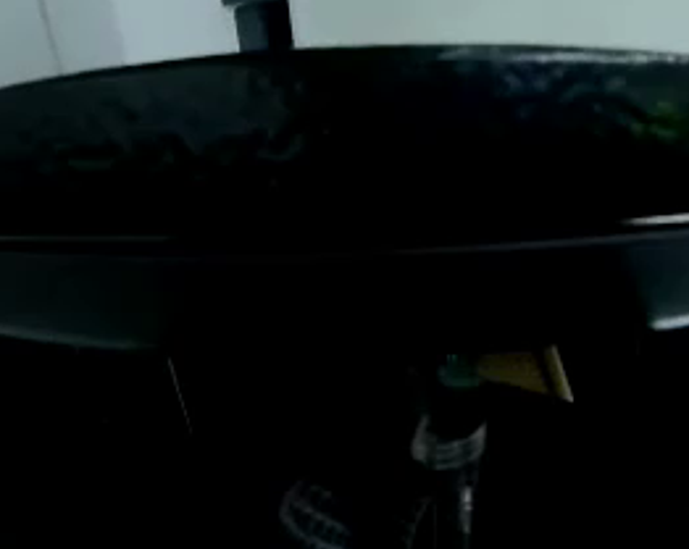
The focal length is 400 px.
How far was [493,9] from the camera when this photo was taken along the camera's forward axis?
45.7 cm

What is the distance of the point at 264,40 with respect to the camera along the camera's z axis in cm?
60.6

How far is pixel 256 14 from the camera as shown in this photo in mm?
573

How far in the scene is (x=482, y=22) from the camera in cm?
47.3

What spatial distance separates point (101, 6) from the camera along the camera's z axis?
0.32 metres

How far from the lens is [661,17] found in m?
0.40

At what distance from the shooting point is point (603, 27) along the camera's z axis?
0.44 metres

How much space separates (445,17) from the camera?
1.572 feet

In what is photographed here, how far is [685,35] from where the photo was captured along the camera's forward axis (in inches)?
16.07
